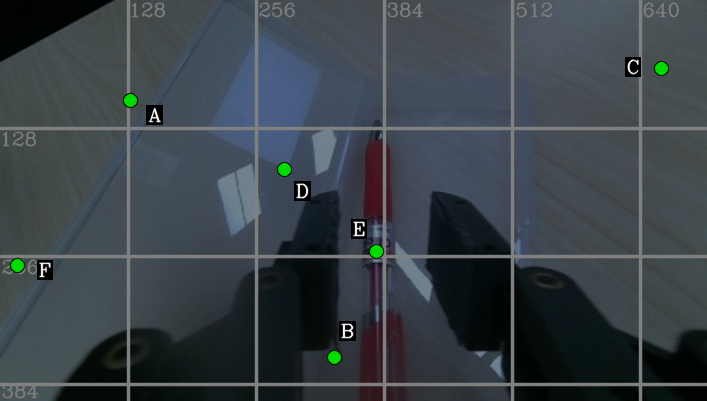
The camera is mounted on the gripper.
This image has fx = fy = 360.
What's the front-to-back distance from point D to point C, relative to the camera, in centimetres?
3.0 cm.
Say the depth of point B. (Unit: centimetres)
13.0 cm.
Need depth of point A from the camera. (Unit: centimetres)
23.7 cm.
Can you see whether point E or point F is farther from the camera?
Point F.
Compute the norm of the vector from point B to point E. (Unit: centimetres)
4.1 cm.
